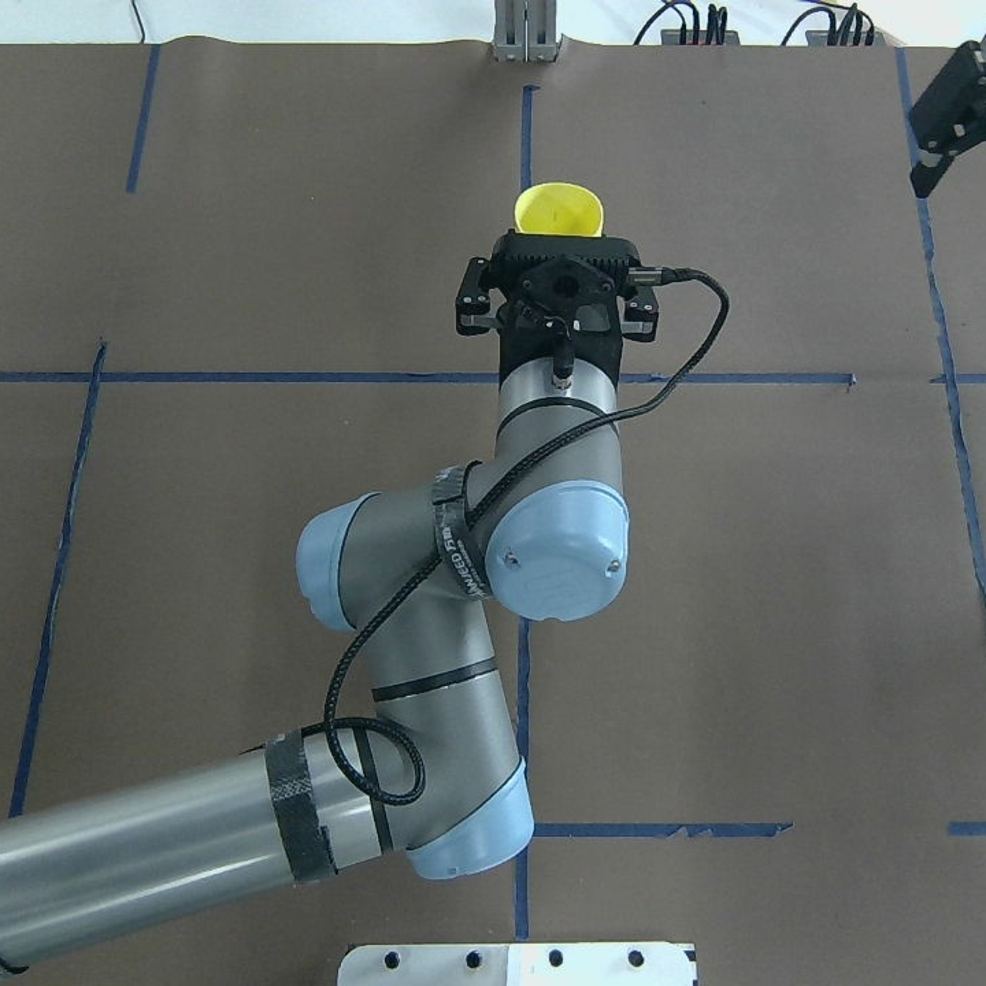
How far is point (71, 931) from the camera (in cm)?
48.1
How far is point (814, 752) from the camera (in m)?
0.782
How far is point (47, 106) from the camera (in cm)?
100.9
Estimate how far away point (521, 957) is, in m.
0.687
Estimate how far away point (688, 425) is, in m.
0.885
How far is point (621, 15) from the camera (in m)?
1.198
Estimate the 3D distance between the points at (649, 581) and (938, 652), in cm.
25.0
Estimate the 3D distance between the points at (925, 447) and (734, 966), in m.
0.473
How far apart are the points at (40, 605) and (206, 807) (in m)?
0.414
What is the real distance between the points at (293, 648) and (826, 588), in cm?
45.8
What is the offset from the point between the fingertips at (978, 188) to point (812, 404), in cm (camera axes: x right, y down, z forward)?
-4.5, 12.4, 24.4
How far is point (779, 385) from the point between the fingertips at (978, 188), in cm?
28.1
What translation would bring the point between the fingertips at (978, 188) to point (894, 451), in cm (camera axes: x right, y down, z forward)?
2.6, 16.8, 22.7
